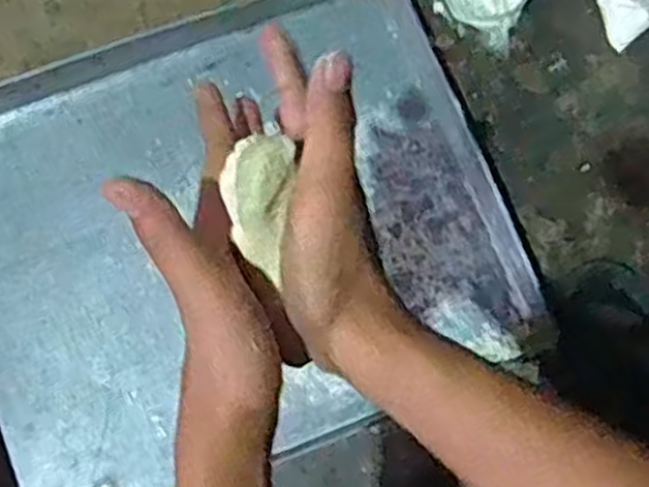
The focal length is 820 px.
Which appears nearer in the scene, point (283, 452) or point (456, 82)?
point (283, 452)

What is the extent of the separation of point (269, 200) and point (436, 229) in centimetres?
45.7

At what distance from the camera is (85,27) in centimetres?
84.9

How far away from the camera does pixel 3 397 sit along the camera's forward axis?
2.441 feet

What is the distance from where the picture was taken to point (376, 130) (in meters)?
0.814

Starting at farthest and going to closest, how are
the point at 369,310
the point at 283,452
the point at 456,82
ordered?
1. the point at 456,82
2. the point at 283,452
3. the point at 369,310

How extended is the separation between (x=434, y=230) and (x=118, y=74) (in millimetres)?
351

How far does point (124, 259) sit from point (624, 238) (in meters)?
0.473

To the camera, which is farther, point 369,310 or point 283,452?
point 283,452

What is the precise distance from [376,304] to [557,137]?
0.525 metres

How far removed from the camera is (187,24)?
837 millimetres

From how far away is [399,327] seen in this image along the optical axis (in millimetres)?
367

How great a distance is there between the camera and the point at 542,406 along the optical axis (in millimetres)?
364

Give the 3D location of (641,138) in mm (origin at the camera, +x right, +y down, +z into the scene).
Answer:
(317, -106, 824)

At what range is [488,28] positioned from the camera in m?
0.831

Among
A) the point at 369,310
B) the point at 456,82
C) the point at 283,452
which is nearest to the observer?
the point at 369,310

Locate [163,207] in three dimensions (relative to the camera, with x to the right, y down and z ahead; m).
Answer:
(-0.063, -0.014, 0.324)

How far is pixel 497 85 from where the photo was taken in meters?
0.831

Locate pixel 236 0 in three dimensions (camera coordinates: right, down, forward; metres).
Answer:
(-0.090, -0.248, 0.839)

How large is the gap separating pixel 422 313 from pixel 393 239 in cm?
7.6

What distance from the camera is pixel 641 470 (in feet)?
1.155

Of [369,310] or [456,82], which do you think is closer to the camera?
[369,310]

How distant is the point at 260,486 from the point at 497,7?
24.15 inches
